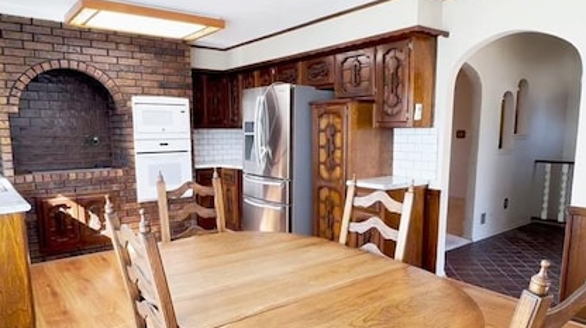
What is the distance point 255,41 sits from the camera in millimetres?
4921

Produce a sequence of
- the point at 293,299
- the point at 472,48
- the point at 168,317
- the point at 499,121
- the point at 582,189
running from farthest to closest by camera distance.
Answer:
1. the point at 499,121
2. the point at 472,48
3. the point at 582,189
4. the point at 293,299
5. the point at 168,317

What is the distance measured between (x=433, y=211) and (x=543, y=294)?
9.66 feet

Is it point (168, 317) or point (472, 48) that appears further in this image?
point (472, 48)

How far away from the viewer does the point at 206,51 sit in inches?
207

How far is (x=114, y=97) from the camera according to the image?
14.4 feet

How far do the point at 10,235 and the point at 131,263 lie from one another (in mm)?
1477

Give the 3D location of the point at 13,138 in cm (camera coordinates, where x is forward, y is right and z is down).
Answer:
(411, -286, -25)

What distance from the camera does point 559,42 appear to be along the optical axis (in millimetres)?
5345

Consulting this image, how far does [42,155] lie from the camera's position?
431 cm

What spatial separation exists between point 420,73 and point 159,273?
2907mm

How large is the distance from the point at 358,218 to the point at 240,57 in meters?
2.74

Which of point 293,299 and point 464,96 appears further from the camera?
point 464,96

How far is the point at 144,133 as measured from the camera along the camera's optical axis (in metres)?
4.44

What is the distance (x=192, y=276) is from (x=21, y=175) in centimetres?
329

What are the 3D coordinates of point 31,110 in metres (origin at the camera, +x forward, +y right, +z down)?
(4.23, -2.74, -0.55)

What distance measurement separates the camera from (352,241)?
355cm

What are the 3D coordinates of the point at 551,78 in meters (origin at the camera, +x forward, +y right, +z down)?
(5.56, 3.37, -1.11)

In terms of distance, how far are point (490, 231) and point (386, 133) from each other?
2.18 metres

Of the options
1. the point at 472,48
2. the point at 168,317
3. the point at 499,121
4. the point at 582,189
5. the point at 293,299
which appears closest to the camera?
the point at 168,317

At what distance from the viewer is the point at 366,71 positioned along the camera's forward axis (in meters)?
3.71

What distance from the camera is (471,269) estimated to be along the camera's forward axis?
3.78 meters

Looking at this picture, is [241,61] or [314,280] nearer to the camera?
[314,280]
